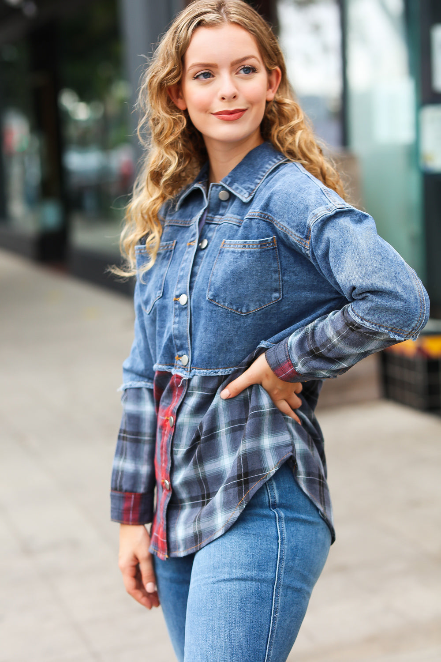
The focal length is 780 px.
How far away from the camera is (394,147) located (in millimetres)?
5707

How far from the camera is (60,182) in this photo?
13383 mm

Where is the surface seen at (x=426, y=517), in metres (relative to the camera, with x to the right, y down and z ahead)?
(0.99, 0.89, 3.76)

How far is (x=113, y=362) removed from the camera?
272 inches

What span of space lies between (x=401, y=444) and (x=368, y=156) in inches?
89.9

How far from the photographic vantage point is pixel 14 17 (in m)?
13.5

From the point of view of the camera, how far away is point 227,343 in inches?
62.1

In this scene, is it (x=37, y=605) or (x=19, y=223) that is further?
(x=19, y=223)

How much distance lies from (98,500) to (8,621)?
1.12m

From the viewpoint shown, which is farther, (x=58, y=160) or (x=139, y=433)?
(x=58, y=160)

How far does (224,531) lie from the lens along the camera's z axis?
1501 millimetres

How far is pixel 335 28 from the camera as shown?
5969mm

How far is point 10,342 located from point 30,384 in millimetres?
1704

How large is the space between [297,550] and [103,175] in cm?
1053

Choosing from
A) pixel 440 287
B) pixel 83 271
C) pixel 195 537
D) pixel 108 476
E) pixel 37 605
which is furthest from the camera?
pixel 83 271

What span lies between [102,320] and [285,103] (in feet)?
23.9

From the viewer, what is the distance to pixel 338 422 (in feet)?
16.8

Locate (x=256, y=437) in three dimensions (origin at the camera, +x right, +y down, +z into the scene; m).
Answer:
(0.07, 0.21, 1.55)

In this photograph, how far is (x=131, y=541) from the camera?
1811 mm

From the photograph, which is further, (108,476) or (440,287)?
(440,287)

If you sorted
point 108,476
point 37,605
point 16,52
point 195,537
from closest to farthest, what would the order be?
point 195,537 < point 37,605 < point 108,476 < point 16,52

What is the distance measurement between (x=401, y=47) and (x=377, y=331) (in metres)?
4.70

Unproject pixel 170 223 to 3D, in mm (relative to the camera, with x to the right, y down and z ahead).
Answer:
(-114, -245, 1772)
